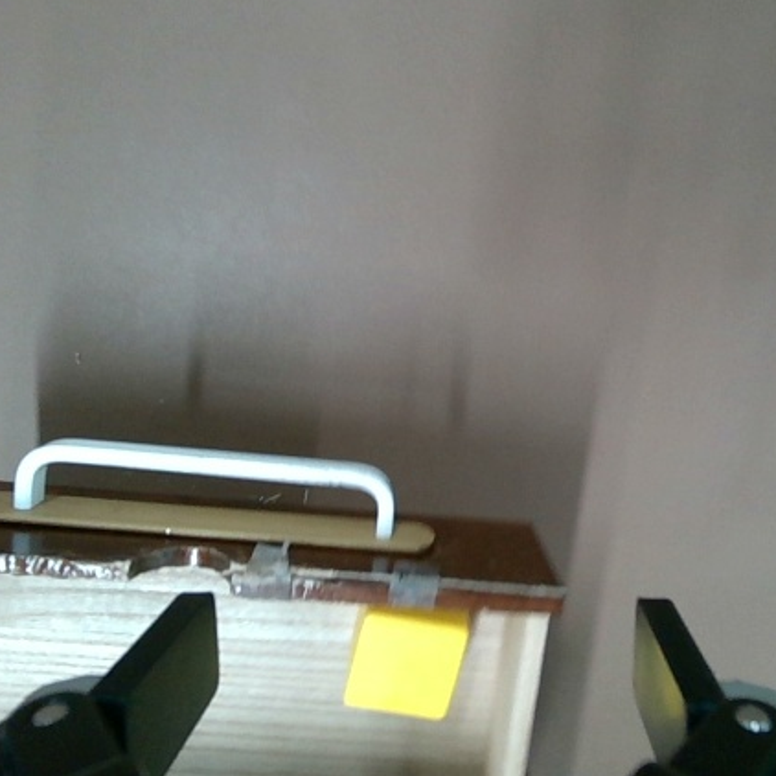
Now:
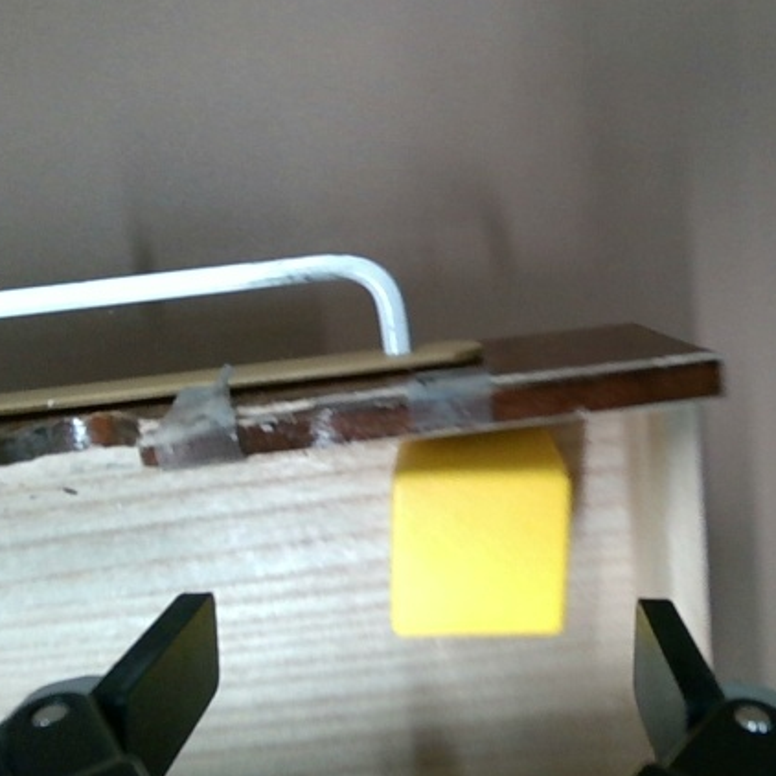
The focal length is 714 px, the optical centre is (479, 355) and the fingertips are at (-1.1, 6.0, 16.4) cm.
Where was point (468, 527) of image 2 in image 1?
[405, 646]
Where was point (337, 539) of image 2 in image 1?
[311, 624]
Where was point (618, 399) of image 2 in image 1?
[505, 605]
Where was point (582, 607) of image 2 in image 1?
[459, 695]
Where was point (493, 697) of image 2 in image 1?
[386, 742]
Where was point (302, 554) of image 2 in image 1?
[285, 630]
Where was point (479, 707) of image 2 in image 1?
[375, 746]
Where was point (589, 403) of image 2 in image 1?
[489, 605]
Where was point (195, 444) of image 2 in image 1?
[265, 588]
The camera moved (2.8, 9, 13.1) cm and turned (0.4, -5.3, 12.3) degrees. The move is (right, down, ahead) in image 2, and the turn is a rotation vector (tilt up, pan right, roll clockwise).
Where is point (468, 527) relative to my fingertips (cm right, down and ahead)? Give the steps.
Same point in image 1: (405, 646)
Lens distortion: small
Without the rotation = (405, 646) rotated by (-0.4, 5.3, -12.3) degrees = (535, 653)
Parallax in y = 653 - 527 = 126 px
Pixels from centre = 653 - 355 = 298 px
Depth = (focal length * move down - pixels from centre * move ahead) / parallax = (714 * 9 - 298 * 13.1) / 126 = (6426 - 3903.8) / 126 = 2522.2 / 126 = 20.0 cm
Right of the camera = (x - centre x) * depth / focal length = (468 - 479) * 20.0 / 714 = -0.3 cm
Down from the camera = (y - centre y) * depth / focal length = (527 - 355) * 20.0 / 714 = 4.8 cm
Offset = (right, down, depth) - fingertips = (-0.3, 4.8, 20.0) - (-1.1, 6.0, 16.4) = (0.8, -1.2, 3.6) cm
Would the fingertips close on that exact spot? no
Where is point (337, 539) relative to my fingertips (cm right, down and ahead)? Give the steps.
Same point in image 1: (311, 624)
Lens distortion: small
Without the rotation = (311, 624) rotated by (-0.4, 5.3, -12.3) degrees = (439, 648)
Parallax in y = 648 - 539 = 109 px
Pixels from centre = 648 - 355 = 293 px
Depth = (focal length * move down - pixels from centre * move ahead) / parallax = (714 * 9 - 293 * 13.1) / 109 = (6426 - 3838.3) / 109 = 2587.7 / 109 = 23.7 cm
Right of the camera = (x - centre x) * depth / focal length = (337 - 479) * 23.7 / 714 = -4.7 cm
Down from the camera = (y - centre y) * depth / focal length = (539 - 355) * 23.7 / 714 = 6.1 cm
Offset = (right, down, depth) - fingertips = (-4.7, 6.1, 23.7) - (-1.1, 6.0, 16.4) = (-3.6, 0.1, 7.3) cm
Would the fingertips close on that exact spot? no
